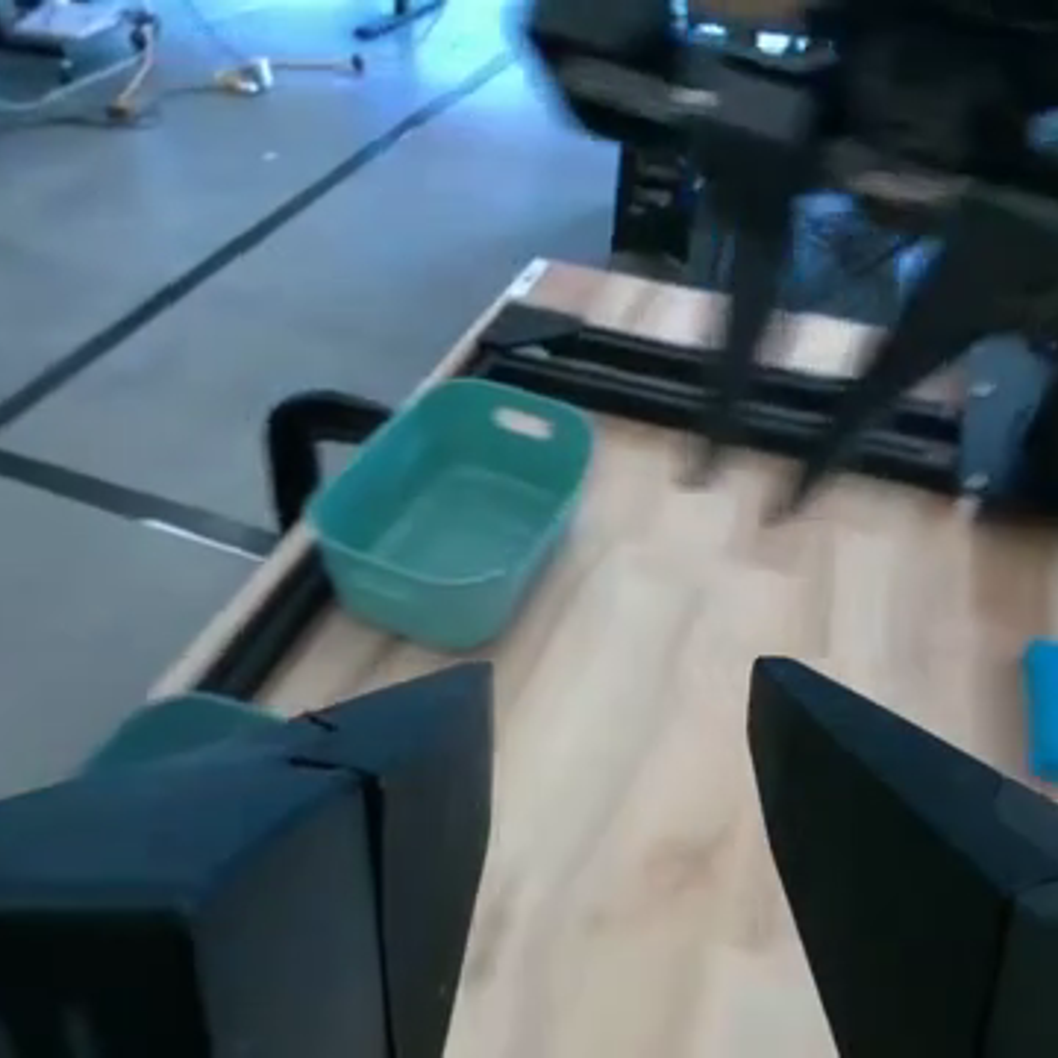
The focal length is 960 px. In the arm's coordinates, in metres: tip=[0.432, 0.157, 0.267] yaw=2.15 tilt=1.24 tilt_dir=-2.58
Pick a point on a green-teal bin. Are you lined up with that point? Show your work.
Green-teal bin: at (451, 515)
Spot straight below the gripper: below the picture
Offset right in the picture ≈ -0.048 m
Offset up in the picture ≈ 0.355 m
Picture right, in the arm's axes = (cos(yaw), sin(yaw)) = (cos(2.15), sin(2.15)) = (-0.547, 0.837)
Picture up, in the arm's axes = (-sin(yaw), cos(yaw)) = (-0.837, -0.547)
Move = offset right × picture right + offset up × picture up = -0.048 × (-0.547, 0.837) + 0.355 × (-0.837, -0.547) = (-0.271, -0.234) m
Goal = tip + move = (0.432, 0.157) + (-0.271, -0.234) = (0.161, -0.077) m
Distance to move = √((-0.271)² + (-0.234)²) = 0.358 m
Lined up (within 0.02 m)? 0.358 ≥ 0.02, so no
